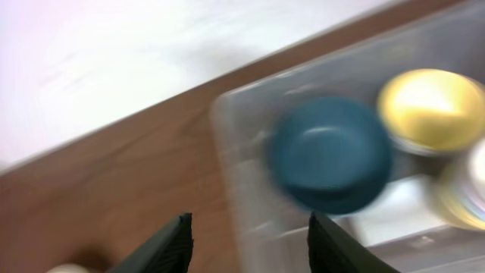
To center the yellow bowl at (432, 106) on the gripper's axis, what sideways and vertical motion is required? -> Right by 10.7 inches, down by 1.7 inches
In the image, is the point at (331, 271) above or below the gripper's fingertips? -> Below
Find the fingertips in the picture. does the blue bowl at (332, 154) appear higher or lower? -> Higher
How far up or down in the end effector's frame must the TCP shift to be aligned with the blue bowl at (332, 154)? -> Down by 4.2 inches
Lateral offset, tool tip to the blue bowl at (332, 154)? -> Right by 5.0 inches
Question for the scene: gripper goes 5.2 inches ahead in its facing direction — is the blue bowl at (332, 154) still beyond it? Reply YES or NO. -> YES
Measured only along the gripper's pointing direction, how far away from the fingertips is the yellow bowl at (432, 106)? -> 10.5 inches
